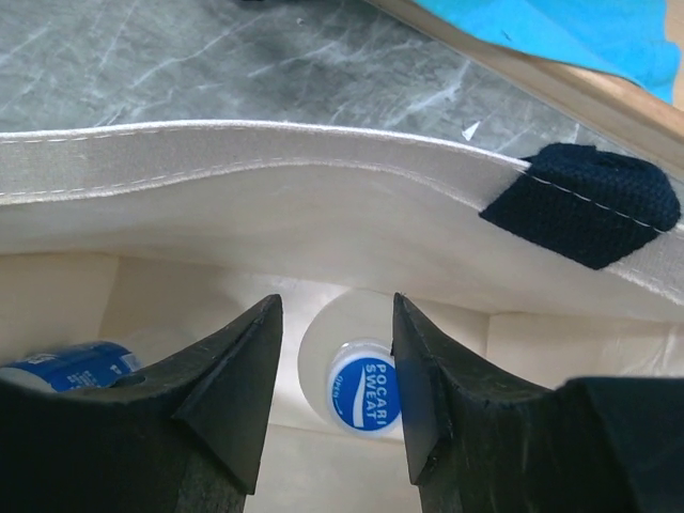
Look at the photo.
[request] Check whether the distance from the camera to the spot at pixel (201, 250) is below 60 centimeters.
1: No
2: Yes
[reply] 2
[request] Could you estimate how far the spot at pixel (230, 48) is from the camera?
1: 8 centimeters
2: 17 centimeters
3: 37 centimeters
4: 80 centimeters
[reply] 3
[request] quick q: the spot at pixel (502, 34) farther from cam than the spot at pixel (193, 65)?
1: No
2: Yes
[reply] 1
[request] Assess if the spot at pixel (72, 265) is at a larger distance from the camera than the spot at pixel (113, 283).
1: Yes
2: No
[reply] 2
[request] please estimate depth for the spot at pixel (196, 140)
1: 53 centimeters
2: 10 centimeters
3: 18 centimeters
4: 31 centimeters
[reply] 2
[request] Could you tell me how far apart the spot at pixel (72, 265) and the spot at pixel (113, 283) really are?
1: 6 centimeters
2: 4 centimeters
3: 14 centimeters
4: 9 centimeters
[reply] 1
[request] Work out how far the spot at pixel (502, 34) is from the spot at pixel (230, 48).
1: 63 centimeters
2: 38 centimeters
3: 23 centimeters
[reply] 3
